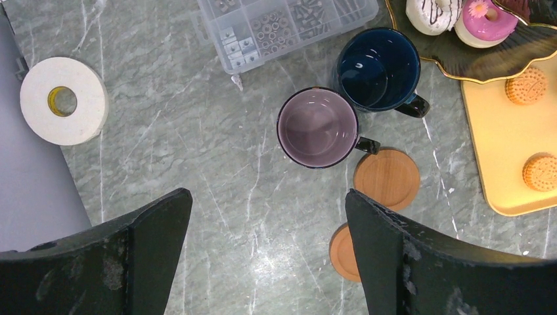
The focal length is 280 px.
(1) Given 800 millimetres, is the surface at (138, 37) nearer the camera than that? True or false?
Solution: true
(2) How far from the camera would you say the surface at (38, 224) is (millimeters)? Roughly is fine. Don't use digits.
Solution: three hundred sixty-six millimetres
(3) Camera distance of the surface at (75, 99) (millimeters)? Roughly is fine. Don't use digits.
Solution: three hundred ninety-six millimetres
(4) depth of the yellow rectangular tray located at (499, 157)
I need it in millimeters. Roughly is fine. Don't use digits.
Solution: three hundred eighty-eight millimetres
(5) What is the depth value of the mauve ceramic mug located at (318, 128) (millimeters)? Roughly is fine. Don't use digits.
Solution: three hundred eighty-nine millimetres
